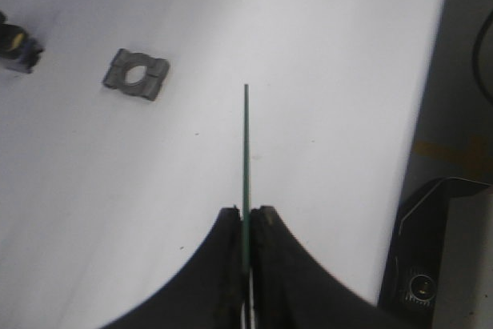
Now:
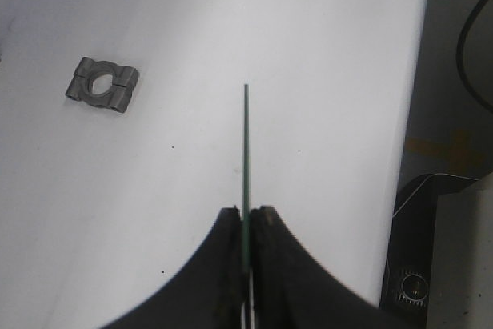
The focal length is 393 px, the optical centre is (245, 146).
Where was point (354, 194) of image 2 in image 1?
[364, 184]
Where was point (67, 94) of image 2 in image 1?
[104, 82]
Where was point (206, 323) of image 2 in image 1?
on the gripper
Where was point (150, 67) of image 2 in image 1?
[179, 60]
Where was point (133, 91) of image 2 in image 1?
[163, 81]
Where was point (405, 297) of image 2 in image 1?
[412, 297]
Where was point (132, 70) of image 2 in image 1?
[163, 62]
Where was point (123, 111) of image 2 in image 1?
[153, 99]
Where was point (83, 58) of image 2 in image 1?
[120, 50]
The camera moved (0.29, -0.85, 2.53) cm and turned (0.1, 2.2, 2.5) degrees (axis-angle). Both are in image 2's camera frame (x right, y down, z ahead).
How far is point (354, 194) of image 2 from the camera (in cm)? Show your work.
Same point in image 1: (364, 184)
Lens distortion: small
Corrected for the turn = (364, 184) rotated by (-0.1, -2.2, -2.5) degrees = (349, 179)
Shift in y = 179 - 194 = -15 px
Pixels from centre = 179 - 146 = 33 px
Depth = (focal length * move down - pixels from centre * move ahead) / shift = (393 * (-0.85) - 33 * 2.53) / (-15) = (-334.05 - 83.49) / (-15) = -417.54 / (-15) = 27.8 cm
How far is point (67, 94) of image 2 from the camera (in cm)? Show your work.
Same point in image 1: (104, 82)
Lens distortion: small
Corrected for the turn = (104, 82) rotated by (-0.1, -2.2, -2.5) degrees = (84, 88)
Shift in x = 84 - 67 = 17 px
Pixels from centre = 84 - 245 = -161 px
Depth = (focal length * move right - pixels from centre * move ahead) / shift = (393 * 0.29 - (-161) * 2.53) / 17 = (113.97 - (-407.33)) / 17 = 521.3 / 17 = 30.7 cm
